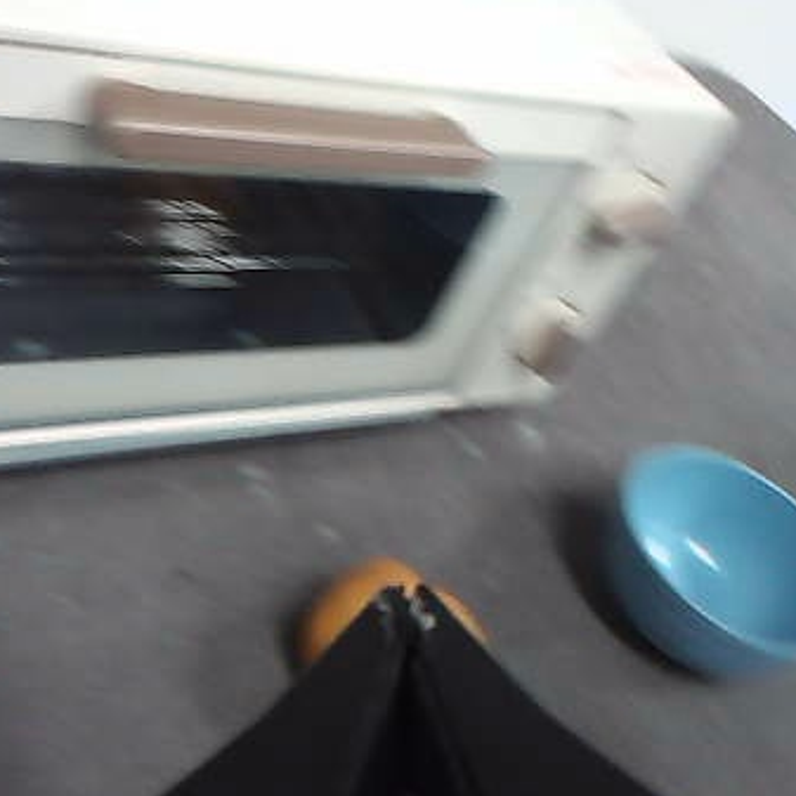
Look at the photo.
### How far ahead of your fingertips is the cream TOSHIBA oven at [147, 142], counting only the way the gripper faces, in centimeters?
~21.2 cm

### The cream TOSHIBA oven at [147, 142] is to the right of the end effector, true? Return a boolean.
false

